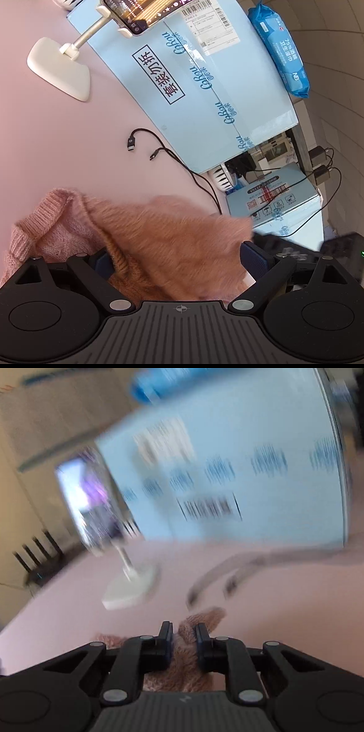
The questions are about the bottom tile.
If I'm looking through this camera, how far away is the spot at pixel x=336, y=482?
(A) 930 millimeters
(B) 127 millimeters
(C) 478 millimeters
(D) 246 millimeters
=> D
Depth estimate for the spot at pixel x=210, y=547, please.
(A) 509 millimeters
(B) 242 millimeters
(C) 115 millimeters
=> A
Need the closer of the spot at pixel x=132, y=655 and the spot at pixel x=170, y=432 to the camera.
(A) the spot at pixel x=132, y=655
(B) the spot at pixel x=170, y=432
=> A
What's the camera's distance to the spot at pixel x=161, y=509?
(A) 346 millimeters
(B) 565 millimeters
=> B
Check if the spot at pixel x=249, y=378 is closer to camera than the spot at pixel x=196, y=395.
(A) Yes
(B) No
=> A
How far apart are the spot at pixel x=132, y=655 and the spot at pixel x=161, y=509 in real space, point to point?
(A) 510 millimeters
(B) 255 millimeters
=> A
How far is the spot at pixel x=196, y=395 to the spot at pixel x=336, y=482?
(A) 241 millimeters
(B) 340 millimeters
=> A
